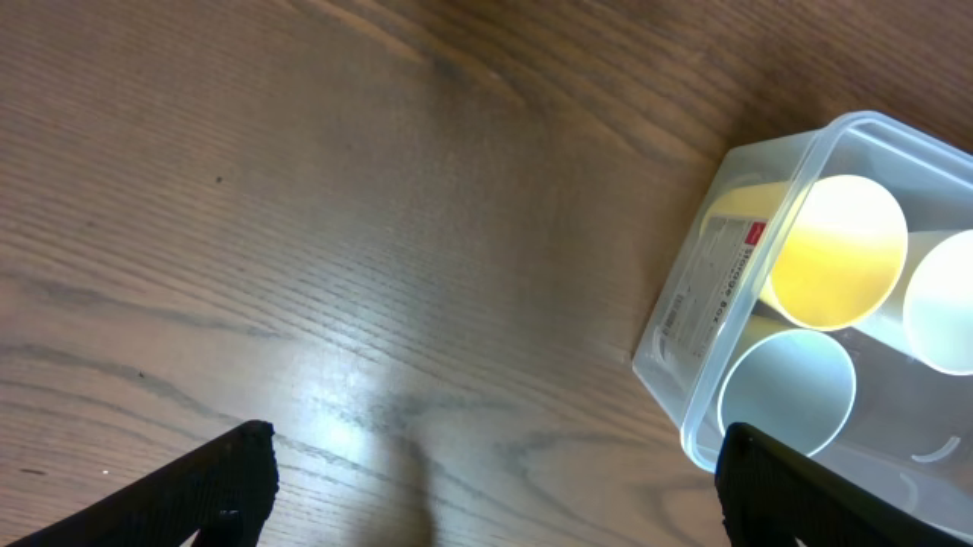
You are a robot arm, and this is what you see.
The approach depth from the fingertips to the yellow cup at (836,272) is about sixteen centimetres.
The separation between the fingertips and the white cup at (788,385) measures twenty-six centimetres.
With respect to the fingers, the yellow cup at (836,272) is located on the right.
